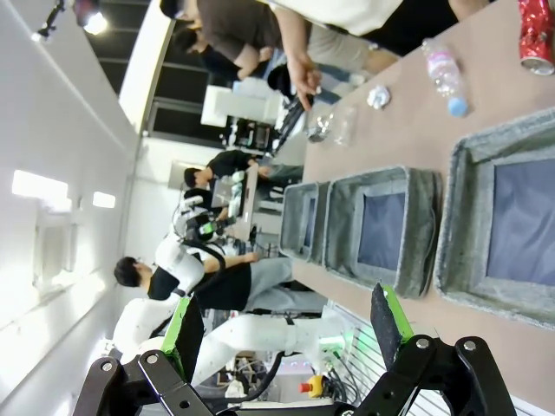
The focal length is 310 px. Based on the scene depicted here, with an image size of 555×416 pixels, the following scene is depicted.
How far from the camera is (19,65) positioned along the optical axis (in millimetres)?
1501

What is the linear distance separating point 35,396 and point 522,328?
3.053 metres

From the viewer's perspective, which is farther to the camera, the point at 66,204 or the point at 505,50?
the point at 66,204

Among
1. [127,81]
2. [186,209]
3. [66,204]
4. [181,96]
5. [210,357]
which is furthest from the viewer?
[181,96]

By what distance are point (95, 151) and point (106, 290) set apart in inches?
83.73

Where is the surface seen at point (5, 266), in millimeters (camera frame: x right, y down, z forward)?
(-1887, 357, 1629)

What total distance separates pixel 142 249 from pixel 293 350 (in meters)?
5.344

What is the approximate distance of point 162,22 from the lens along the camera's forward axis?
5031 millimetres

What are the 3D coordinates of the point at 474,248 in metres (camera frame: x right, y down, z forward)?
(0.285, 0.047, 0.389)

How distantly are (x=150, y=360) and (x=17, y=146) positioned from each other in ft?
8.285

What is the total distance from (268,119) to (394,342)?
216.66 inches

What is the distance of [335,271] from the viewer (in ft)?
2.304

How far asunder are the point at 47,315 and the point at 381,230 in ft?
9.587

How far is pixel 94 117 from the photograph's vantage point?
3312 mm

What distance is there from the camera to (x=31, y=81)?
1.734 meters

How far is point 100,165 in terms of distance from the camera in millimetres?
3824

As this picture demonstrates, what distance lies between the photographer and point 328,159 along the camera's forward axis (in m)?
0.980

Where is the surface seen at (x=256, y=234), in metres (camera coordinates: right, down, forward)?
(-0.149, 0.152, 2.551)

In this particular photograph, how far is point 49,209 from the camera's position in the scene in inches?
93.98

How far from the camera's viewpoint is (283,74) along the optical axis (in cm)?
196.4

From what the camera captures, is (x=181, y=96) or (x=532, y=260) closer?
(x=532, y=260)

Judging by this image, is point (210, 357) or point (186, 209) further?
point (186, 209)

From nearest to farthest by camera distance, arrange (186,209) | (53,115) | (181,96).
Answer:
(186,209) < (53,115) < (181,96)
